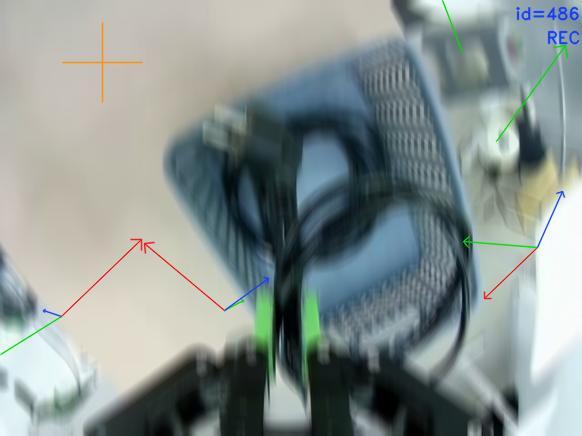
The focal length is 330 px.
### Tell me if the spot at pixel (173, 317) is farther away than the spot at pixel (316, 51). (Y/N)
Y

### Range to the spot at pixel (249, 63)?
0.323 metres

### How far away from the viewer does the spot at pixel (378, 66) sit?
0.286 metres

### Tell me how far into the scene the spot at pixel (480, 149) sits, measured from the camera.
1.349 metres

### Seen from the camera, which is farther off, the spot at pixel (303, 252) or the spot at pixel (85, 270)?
the spot at pixel (85, 270)

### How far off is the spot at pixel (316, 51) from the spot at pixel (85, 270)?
0.380 metres

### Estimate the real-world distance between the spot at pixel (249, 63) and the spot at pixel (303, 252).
0.260 metres

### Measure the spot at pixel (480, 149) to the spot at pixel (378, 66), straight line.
1.353 metres

